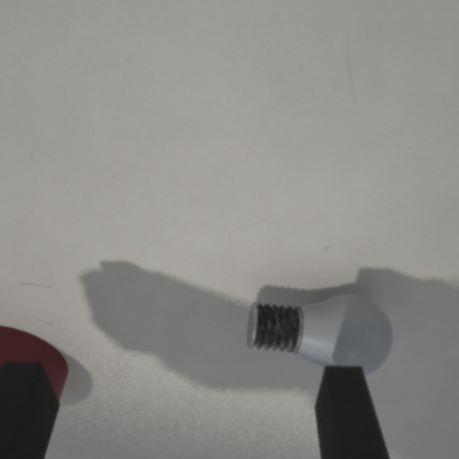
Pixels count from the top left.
How far should the hand move laterally to line up with the bulb at pixel (325, 331)?
1. 0.036 meters to the right
2. 0.036 meters to the left
Answer:
1
Quick one: lateral offset from the jaws to the surface at (392, 90)?
1. 0.045 meters to the left
2. 0.045 meters to the right
Answer:
2
tcp to the bulb at pixel (325, 331) along the approach axis, how far
1. 0.022 meters
2. 0.043 meters
Answer:
1
If the gripper moves 0.019 meters in the direction it points, is it still short of the surface at (392, 90), or not?
1. No
2. Yes
Answer:
2
Tell me the sideways distance I'd have to cover to line up with the surface at (259, 122). Answer in meters.
Answer:
0.017 meters to the right
